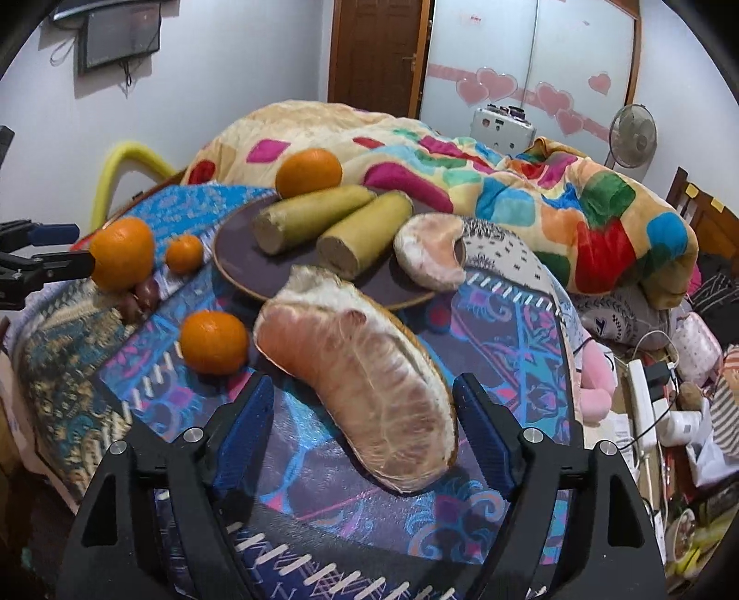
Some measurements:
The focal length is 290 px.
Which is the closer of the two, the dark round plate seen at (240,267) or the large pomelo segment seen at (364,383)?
The large pomelo segment.
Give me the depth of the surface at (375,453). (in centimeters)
~10.5 cm.
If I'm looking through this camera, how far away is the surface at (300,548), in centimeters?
~8.0 cm.
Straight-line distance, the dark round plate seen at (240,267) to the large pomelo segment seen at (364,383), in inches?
~4.8 in.
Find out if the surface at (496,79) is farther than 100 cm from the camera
Yes.
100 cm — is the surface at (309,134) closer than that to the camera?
Yes.
